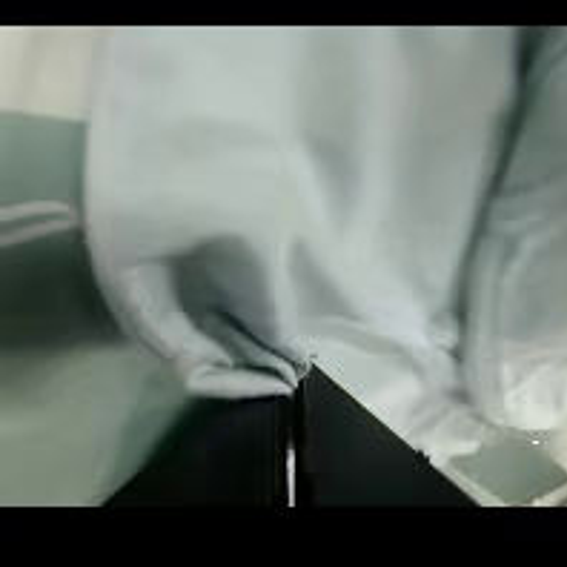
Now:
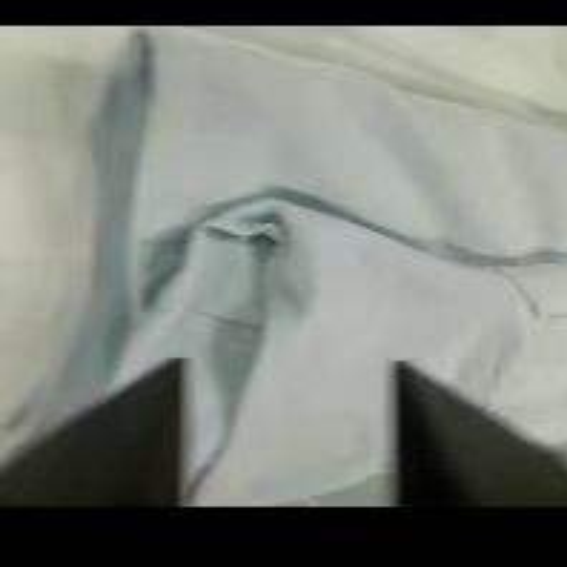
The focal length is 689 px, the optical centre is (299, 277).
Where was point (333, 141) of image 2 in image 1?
out of view
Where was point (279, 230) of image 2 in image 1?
out of view
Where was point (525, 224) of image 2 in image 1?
out of view
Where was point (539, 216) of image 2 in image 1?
out of view
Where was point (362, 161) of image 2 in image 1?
out of view
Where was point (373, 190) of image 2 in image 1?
out of view
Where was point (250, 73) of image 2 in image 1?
out of view
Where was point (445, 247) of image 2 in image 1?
out of view
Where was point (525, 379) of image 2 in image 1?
out of view
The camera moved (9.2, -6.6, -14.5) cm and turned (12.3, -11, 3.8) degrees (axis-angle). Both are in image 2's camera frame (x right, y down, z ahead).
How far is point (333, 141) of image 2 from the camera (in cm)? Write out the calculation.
In image 1: out of view, so can't triangulate
Depth by eye ≈ 28.0 cm
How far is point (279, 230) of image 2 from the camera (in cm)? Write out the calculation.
In image 1: out of view, so can't triangulate
Depth by eye ≈ 28.1 cm
